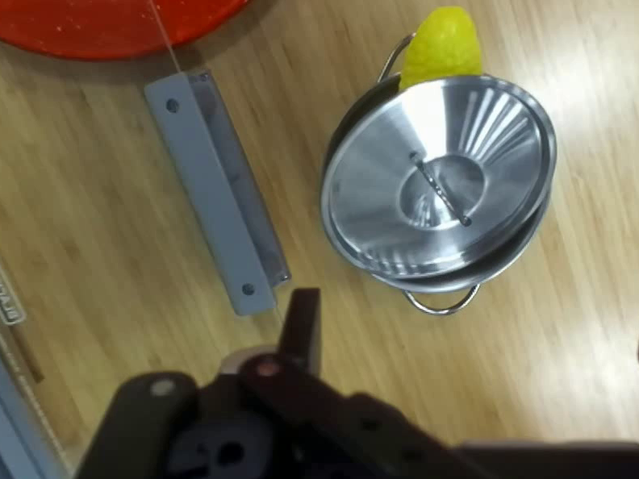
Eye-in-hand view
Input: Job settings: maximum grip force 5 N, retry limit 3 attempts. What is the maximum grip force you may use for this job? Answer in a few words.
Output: 5 N
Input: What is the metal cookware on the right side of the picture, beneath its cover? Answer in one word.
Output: Pot
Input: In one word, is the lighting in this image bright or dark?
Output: Bright
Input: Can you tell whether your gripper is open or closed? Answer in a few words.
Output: Not clear from this view
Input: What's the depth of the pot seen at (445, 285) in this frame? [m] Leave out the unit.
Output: 0.320
